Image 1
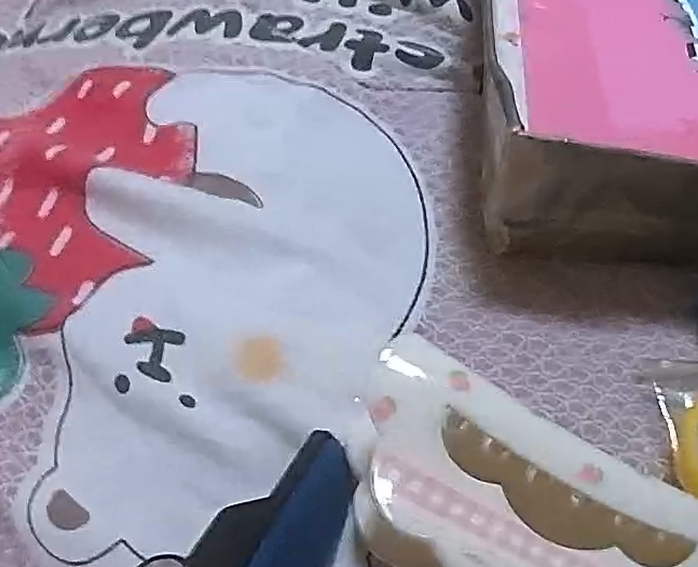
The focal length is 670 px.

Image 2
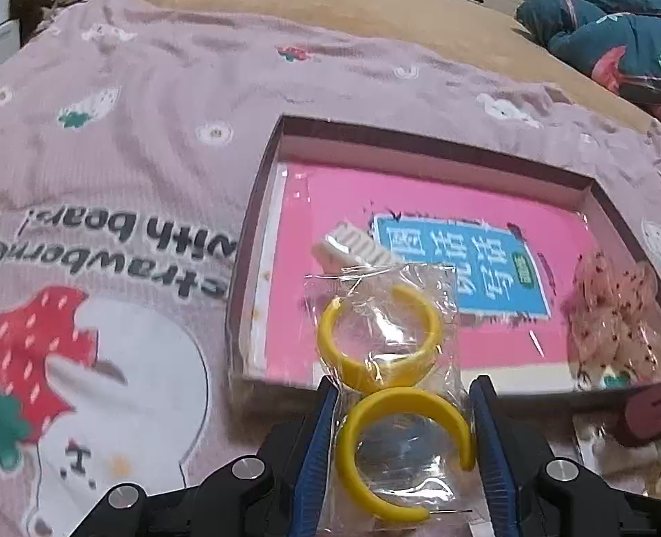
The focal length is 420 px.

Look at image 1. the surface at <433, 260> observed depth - 15.9 cm
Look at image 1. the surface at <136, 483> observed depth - 12.2 cm
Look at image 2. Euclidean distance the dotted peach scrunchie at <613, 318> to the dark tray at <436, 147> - 19.9 cm
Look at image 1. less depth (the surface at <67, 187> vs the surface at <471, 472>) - The surface at <471, 472>
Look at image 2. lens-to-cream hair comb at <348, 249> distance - 22.3 cm
